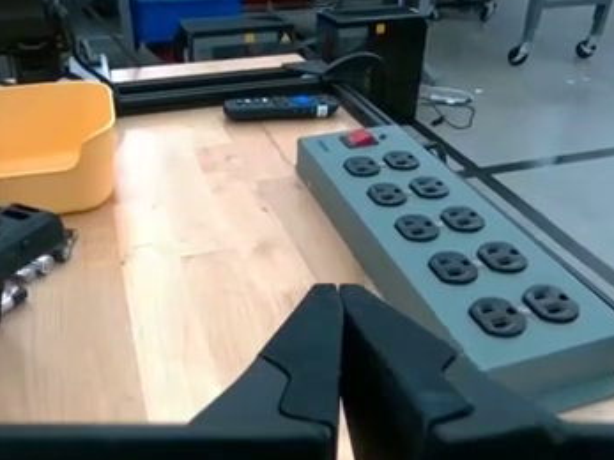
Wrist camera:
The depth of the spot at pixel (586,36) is three hundred eighty-three centimetres.
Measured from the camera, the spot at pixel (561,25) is four hundred ten centimetres away.
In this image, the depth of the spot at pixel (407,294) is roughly thirty-eight centimetres.
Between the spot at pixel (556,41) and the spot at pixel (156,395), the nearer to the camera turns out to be the spot at pixel (156,395).
